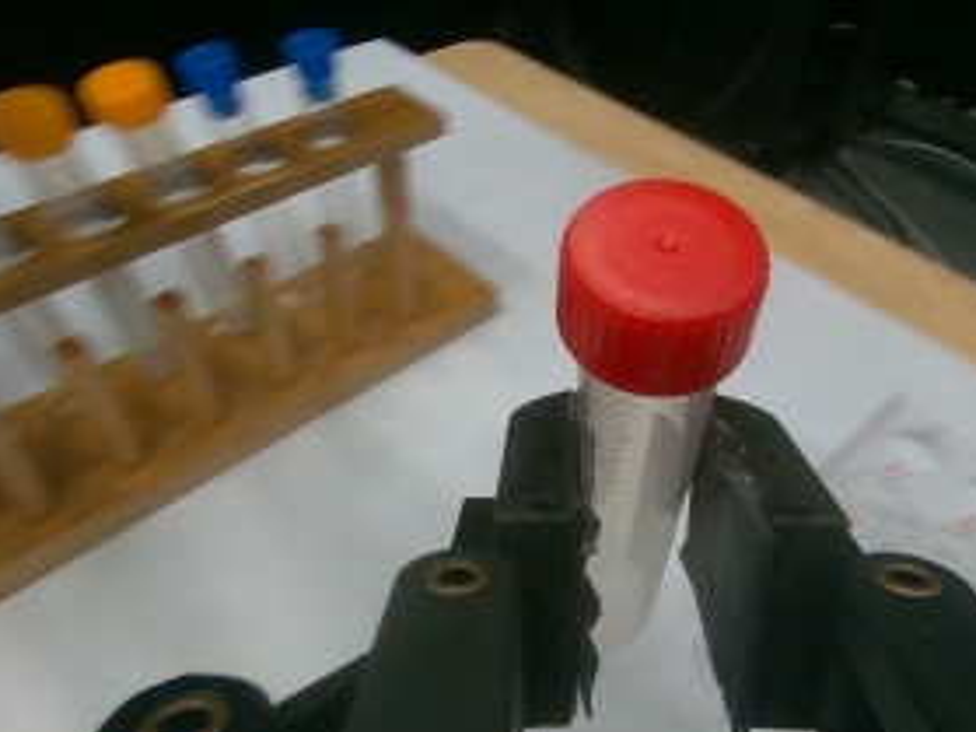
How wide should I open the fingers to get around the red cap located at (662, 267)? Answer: 1.6 centimeters.
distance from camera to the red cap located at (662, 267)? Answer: 5.9 centimeters.
